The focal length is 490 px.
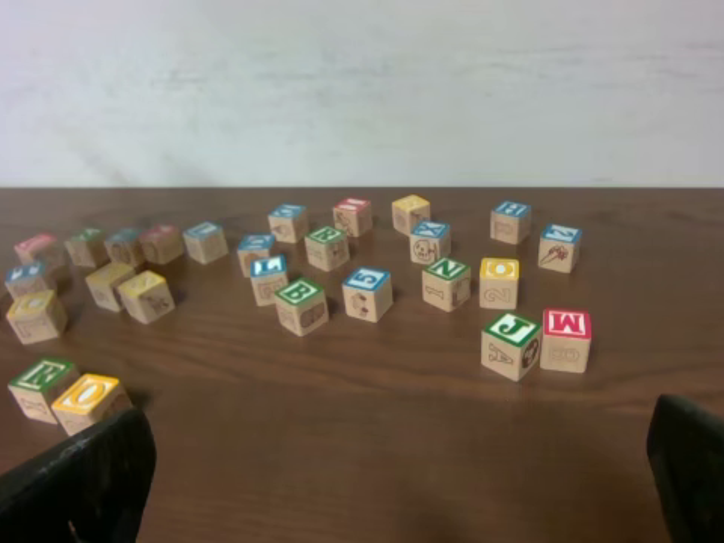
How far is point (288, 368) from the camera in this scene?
36.2cm

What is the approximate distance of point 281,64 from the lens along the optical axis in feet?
1.923

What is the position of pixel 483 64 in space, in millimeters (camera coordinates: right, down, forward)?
(135, -230, 532)

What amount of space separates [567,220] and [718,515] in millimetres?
466

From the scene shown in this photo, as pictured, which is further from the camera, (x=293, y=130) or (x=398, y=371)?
(x=293, y=130)

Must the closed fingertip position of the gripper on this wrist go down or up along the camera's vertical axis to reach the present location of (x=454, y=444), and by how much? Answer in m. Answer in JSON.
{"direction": "down", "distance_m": 0.068}

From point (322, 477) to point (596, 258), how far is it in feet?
1.035

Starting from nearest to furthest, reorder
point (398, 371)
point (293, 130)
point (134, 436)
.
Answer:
point (134, 436)
point (398, 371)
point (293, 130)

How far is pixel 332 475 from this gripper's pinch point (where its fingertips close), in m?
0.205

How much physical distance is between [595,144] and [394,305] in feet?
1.077

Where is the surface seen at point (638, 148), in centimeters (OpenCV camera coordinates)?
(31.7, -14.1, 53.9)

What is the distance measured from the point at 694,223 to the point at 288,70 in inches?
18.87

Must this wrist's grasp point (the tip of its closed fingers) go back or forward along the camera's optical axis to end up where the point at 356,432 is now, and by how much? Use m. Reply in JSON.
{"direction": "forward", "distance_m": 0.210}

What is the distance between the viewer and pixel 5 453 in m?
0.326

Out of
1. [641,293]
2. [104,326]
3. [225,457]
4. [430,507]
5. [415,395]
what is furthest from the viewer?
[104,326]

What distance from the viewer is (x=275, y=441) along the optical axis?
0.307 meters

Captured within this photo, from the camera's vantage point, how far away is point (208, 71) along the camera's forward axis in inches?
24.12

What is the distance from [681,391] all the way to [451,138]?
1.256 ft

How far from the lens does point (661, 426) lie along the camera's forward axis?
0.289ft

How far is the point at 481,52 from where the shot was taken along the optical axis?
52.6cm

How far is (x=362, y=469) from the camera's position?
0.282 meters

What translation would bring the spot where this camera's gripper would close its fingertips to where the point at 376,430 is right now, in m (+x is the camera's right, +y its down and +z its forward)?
(0.004, 0.064, 0.209)

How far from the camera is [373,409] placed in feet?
1.045

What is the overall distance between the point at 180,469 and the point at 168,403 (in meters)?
0.061

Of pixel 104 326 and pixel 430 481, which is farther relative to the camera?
pixel 104 326

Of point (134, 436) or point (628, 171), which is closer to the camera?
point (134, 436)

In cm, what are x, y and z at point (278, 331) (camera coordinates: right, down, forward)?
(-6.7, 4.8, 40.1)
